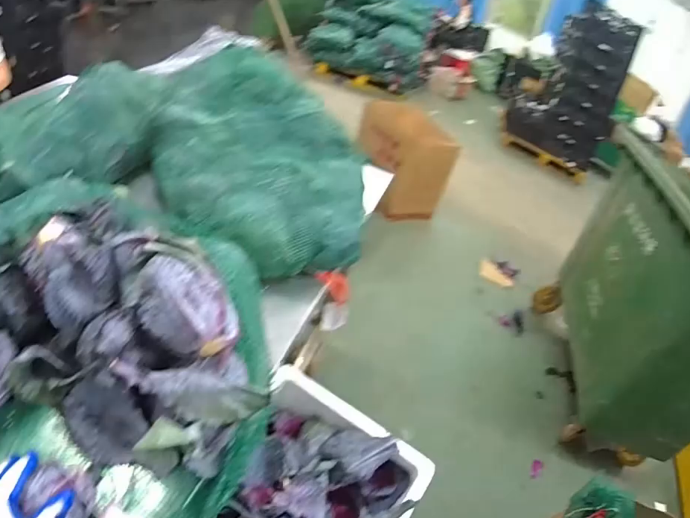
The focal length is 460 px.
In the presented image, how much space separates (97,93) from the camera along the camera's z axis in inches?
37.59

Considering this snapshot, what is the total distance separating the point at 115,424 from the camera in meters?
0.515

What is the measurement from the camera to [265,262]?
791mm

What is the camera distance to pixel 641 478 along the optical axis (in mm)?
1654

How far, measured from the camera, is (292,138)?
1.057 metres

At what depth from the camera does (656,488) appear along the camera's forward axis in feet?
5.461

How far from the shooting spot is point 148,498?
44.9 cm

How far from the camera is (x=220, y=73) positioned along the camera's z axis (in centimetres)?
103.9

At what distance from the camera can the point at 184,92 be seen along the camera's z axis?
979mm
